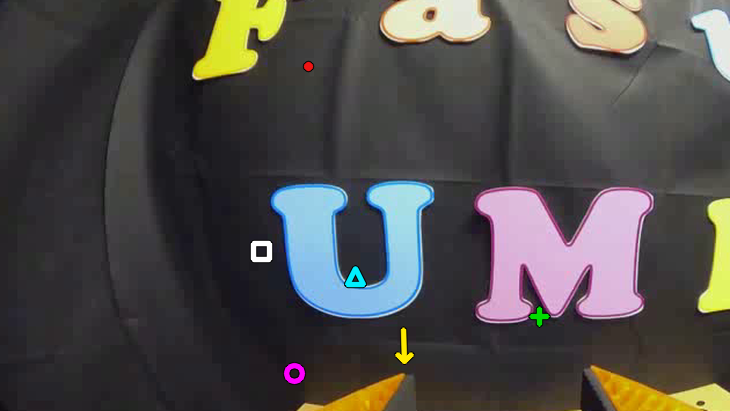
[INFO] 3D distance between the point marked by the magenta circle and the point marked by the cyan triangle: 13.4 inches
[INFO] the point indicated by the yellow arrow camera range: 29.3 inches
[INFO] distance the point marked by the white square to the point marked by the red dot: 18.3 inches
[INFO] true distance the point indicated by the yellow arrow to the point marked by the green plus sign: 12.3 inches
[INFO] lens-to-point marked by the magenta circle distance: 31.9 inches
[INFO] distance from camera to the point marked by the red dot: 30.3 inches
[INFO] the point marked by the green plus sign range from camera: 26.0 inches
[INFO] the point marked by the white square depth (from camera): 31.9 inches
